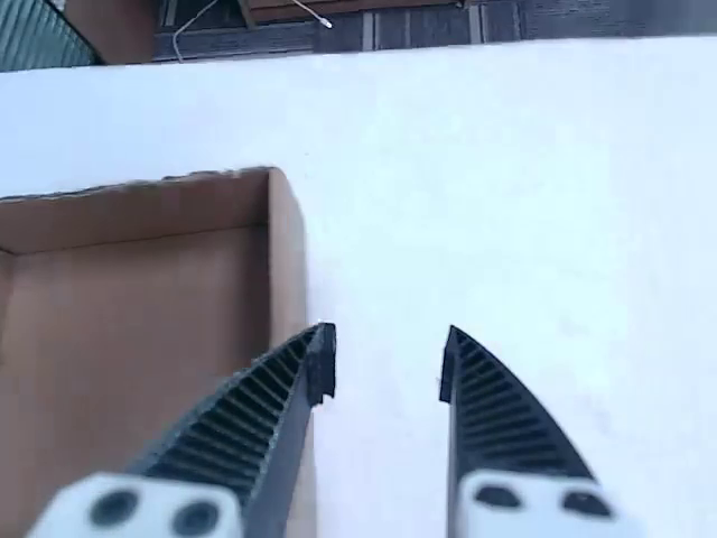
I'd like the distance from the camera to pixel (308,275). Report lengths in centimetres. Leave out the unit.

23.2

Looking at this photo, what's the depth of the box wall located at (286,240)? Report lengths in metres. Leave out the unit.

0.198

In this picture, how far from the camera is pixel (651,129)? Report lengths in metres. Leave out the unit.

0.234

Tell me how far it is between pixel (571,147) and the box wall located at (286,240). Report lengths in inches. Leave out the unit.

5.5

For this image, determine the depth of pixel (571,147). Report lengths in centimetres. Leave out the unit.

23.5

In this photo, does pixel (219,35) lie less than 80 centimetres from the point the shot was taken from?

Nope.

